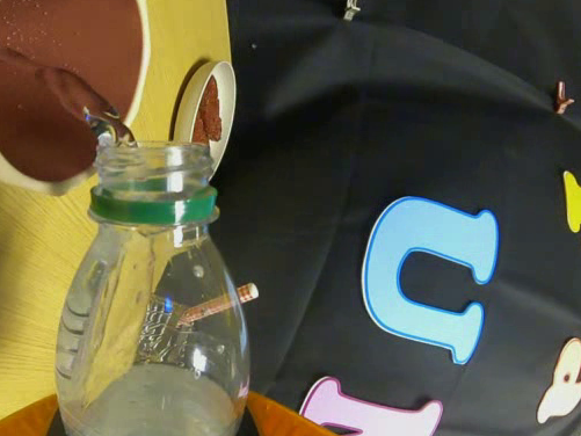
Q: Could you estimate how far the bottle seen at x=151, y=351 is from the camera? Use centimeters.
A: 8.3 centimeters
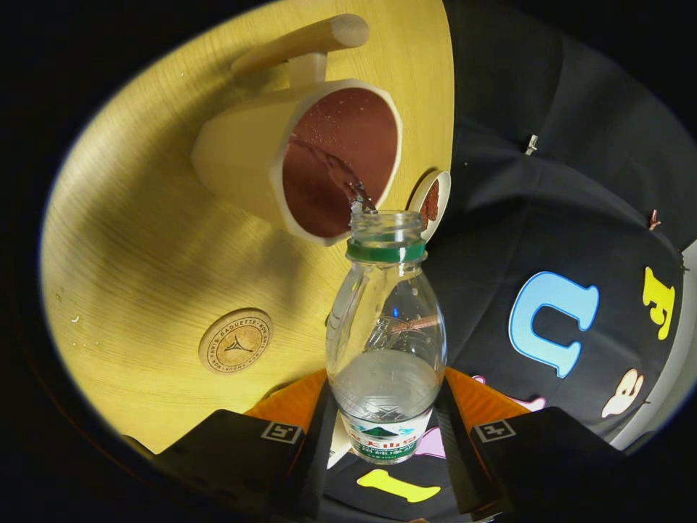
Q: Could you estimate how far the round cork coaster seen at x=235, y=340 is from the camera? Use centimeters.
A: 20.8 centimeters
